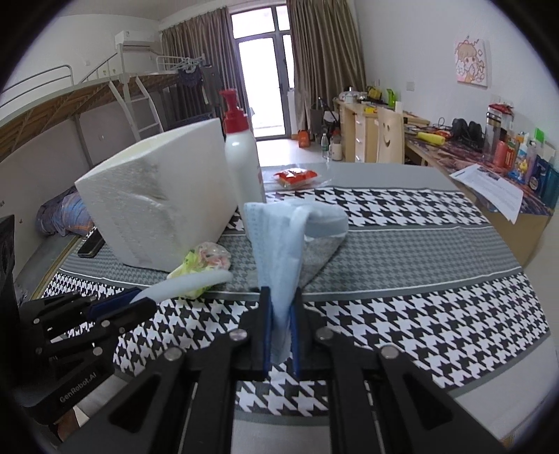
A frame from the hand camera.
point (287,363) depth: 0.161 m.
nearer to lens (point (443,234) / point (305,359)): Point (305,359).
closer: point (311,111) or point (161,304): Point (161,304).
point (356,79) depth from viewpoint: 2.454 m.
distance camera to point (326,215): 0.105 m.
